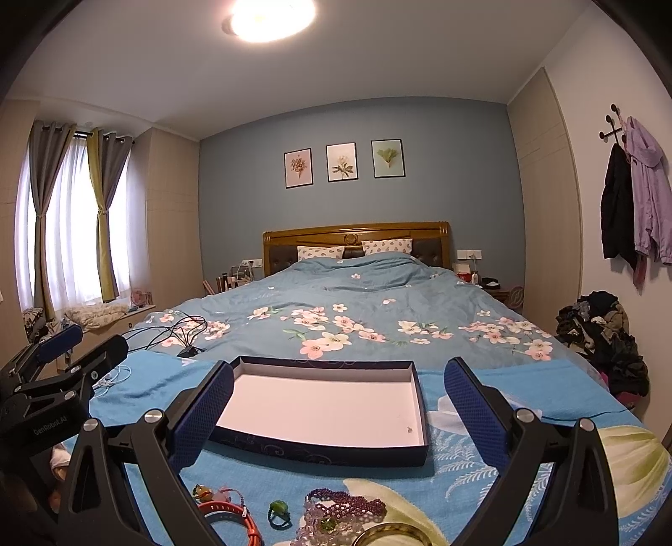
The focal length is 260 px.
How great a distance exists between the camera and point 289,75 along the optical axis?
1620 mm

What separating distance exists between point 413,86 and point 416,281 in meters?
1.90

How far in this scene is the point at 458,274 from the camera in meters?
2.20

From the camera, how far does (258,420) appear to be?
0.30 metres

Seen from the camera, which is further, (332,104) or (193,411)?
(332,104)

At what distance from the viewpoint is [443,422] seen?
26.9 cm

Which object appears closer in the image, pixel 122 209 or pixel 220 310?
pixel 220 310

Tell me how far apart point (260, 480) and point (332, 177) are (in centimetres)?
250.9

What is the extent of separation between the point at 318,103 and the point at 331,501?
116.51 inches

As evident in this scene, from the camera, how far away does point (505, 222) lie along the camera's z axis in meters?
2.07

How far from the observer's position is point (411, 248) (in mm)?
2158

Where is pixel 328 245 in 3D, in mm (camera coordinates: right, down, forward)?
(-86, -422, 2370)

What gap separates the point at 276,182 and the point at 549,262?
2.73 metres

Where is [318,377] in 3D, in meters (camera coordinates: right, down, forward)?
(-0.030, 0.139, 0.399)

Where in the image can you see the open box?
[324,405]

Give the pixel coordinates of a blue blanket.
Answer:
(525, 403)

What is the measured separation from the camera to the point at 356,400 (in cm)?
33.8

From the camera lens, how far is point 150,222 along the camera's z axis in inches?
79.57

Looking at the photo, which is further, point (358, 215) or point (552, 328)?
point (358, 215)
